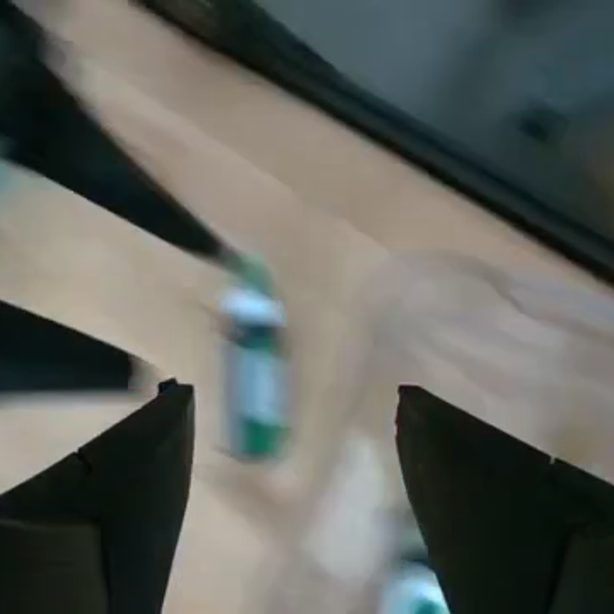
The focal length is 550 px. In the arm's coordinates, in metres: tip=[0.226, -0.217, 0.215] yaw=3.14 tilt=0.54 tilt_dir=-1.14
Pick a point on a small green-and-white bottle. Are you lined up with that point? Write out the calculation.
Small green-and-white bottle: pixel (254, 369)
Spot straight below the gripper: (355, 394)
Error right in the picture ~ -0.061 m
Error up in the picture ~ 0.016 m
Picture right, in the arm's axes = (cos(yaw), sin(yaw)) = (cos(3.14), sin(3.14)) = (-1.000, 0.002)
Picture up, in the arm's axes = (-sin(yaw), cos(yaw)) = (-0.002, -1.000)
Move = error right * picture right + error up * picture up = -0.061 * (-1.000, 0.002) + 0.016 * (-0.002, -1.000) = (0.061, -0.016) m
Goal = tip + move = (0.226, -0.217) + (0.061, -0.016) = (0.287, -0.233) m
Length of the move = sqrt(0.061**2 + (-0.016)**2) = 0.063 m
Lined up (within 0.02 m)? 0.063 >= 0.02, so no
